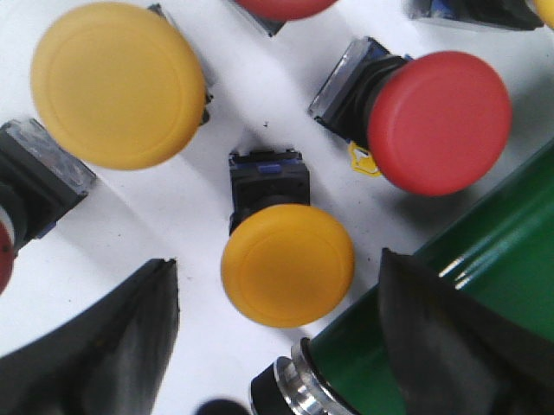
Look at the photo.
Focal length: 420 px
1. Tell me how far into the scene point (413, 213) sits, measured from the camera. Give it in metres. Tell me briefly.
Approximately 0.203 meters.
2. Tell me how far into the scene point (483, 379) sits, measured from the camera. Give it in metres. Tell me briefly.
Approximately 0.072 meters.
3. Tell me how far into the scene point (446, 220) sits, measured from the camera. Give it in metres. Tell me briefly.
Approximately 0.207 meters.
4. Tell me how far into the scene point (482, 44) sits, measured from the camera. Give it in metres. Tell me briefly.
Approximately 0.182 meters.
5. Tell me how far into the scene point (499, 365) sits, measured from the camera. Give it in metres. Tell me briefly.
Approximately 0.068 meters.
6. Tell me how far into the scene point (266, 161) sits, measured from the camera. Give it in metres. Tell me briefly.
Approximately 0.167 meters.
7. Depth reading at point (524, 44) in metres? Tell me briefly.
Depth: 0.184 meters.
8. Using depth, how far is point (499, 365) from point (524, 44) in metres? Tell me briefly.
Straight line: 0.163 meters.
